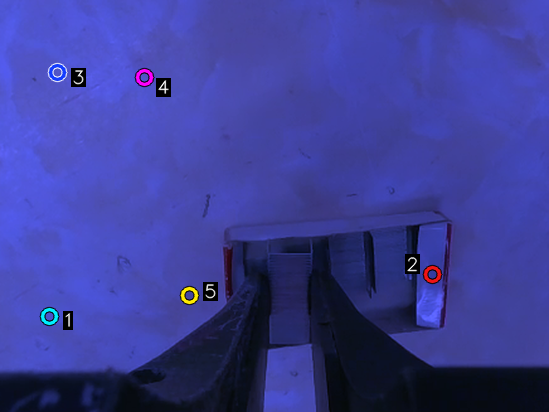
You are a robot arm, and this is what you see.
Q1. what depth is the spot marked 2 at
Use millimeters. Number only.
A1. 157

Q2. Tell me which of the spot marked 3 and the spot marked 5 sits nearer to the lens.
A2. spot marked 3

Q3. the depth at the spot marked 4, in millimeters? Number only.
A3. 135

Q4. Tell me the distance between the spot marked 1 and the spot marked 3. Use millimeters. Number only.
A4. 73

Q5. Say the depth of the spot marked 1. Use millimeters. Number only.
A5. 155

